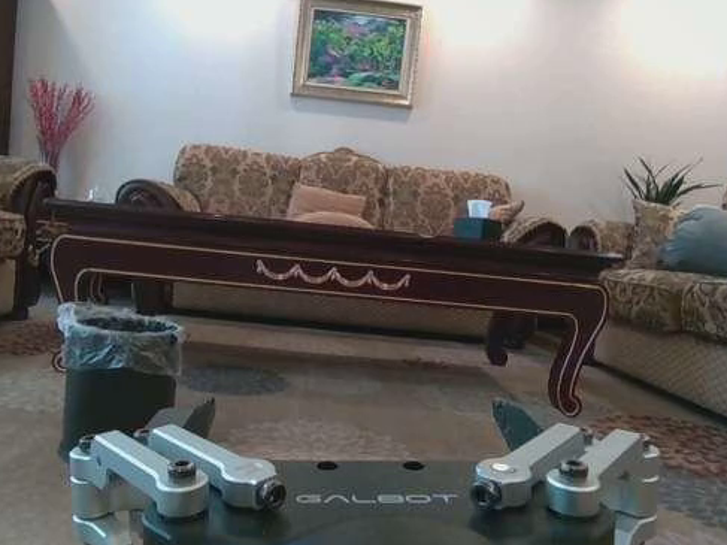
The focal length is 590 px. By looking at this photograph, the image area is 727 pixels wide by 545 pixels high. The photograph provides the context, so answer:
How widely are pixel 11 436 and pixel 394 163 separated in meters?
3.06

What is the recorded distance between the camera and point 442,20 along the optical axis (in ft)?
12.68

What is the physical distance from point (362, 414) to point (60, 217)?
1.01m

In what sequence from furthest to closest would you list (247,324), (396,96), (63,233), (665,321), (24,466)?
(396,96), (247,324), (665,321), (63,233), (24,466)

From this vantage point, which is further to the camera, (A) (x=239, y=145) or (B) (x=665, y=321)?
(A) (x=239, y=145)

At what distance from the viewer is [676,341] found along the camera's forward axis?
6.954 ft

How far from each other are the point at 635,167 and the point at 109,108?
3501 millimetres

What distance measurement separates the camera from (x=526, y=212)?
3889 millimetres

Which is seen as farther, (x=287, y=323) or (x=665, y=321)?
(x=287, y=323)

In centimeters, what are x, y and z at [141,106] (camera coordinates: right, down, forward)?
(-145.0, -107.9, 372.3)

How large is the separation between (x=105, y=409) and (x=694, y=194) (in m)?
4.07

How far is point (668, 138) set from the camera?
403.5 centimetres

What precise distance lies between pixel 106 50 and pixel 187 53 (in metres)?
0.52

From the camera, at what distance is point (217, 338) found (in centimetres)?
246.4

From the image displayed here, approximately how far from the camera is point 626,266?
261.4 cm

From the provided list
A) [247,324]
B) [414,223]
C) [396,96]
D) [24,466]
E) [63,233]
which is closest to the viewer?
[24,466]

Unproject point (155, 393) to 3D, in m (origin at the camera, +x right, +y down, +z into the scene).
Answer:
(-0.410, 0.239, 1.127)

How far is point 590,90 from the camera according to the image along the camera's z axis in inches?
156.45

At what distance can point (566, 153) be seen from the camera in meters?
3.98

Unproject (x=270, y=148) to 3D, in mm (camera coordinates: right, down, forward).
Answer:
(-612, -812, 3814)

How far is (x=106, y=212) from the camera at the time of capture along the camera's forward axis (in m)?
1.59

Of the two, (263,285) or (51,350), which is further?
(51,350)

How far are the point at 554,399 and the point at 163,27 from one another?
3.31 m
